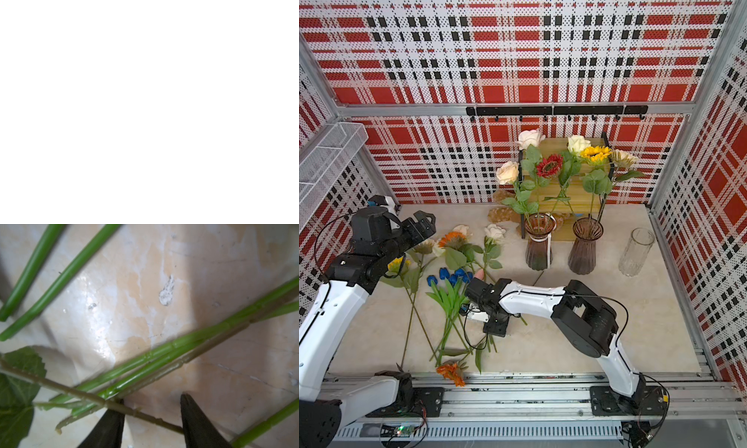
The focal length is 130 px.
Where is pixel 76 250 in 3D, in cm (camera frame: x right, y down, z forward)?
(-4.0, -4.4, 6.9)

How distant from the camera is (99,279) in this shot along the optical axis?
0.240ft

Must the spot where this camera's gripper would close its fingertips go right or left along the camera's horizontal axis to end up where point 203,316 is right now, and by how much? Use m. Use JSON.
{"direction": "right", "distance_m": 0.032}

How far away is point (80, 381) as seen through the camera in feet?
0.30

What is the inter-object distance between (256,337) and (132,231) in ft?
0.33

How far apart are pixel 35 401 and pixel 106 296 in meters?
0.09

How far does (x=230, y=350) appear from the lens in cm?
8.7

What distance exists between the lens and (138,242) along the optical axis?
6.8 centimetres

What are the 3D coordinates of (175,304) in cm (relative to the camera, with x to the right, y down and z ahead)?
(1.6, -1.8, 7.7)

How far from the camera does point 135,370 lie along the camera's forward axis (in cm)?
8.8

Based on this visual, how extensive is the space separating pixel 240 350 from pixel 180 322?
4.8 centimetres

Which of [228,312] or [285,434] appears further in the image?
[285,434]

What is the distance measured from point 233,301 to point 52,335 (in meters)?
0.12

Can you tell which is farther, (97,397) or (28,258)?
(97,397)

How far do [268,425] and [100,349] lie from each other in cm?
14.5

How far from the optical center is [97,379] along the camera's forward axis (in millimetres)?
88

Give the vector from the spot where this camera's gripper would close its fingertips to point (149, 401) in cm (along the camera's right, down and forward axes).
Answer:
(-0.2, -0.2, 0.2)

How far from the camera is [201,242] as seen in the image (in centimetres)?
6.9

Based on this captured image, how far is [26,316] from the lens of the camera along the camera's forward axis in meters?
0.08

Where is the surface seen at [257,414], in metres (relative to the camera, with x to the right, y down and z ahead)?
(0.090, 0.061, 0.103)

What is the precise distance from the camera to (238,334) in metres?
0.08

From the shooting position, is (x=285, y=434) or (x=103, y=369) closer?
(x=103, y=369)

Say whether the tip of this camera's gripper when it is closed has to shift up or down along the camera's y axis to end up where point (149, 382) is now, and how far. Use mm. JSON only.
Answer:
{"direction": "up", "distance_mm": 18}

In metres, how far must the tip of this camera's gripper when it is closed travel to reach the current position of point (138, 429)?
0.03

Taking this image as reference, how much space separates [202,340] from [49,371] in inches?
4.18
